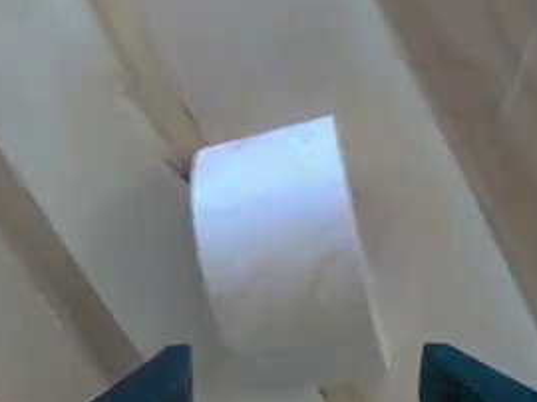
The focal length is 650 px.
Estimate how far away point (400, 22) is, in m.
0.131
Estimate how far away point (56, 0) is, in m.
0.138
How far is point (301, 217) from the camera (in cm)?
12.2
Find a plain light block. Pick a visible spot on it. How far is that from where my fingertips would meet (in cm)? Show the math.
Where the fingertips would meet: at (317, 370), depth ≈ 10.9 cm
Plain light block: at (281, 247), depth ≈ 12.3 cm
Ahead = object depth - fingertip depth = 12.3 - 10.9 = 1.4 cm
Right of the fingertips ≈ -0.5 cm
Down from the fingertips ≈ -2.1 cm
Straight-line distance = √(ahead² + right² + down²) = √(1.4² + (-0.5)² + (-2.1)²) = 2.6 cm
